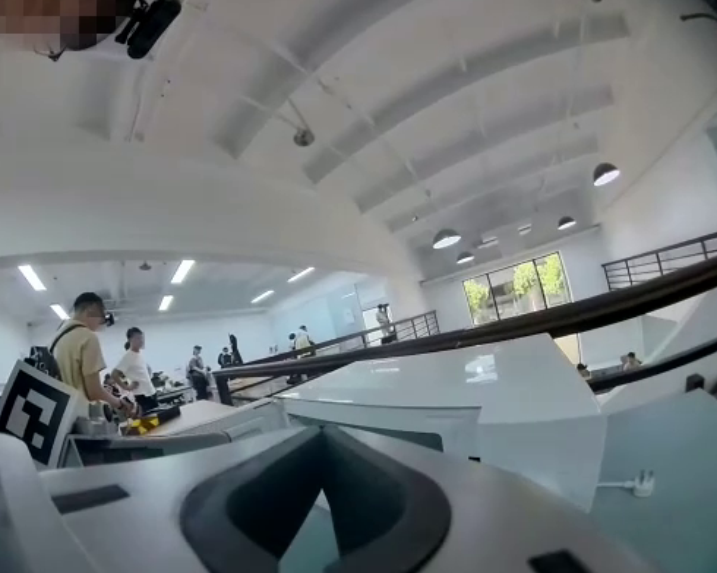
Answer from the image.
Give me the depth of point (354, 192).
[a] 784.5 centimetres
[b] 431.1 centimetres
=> b
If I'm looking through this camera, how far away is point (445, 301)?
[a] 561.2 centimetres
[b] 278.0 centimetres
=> a
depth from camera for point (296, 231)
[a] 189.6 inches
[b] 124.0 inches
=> b
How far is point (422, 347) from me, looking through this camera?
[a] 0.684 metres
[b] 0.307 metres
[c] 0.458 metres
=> a
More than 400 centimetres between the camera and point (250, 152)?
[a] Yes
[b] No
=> b
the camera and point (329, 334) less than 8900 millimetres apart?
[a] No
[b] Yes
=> b
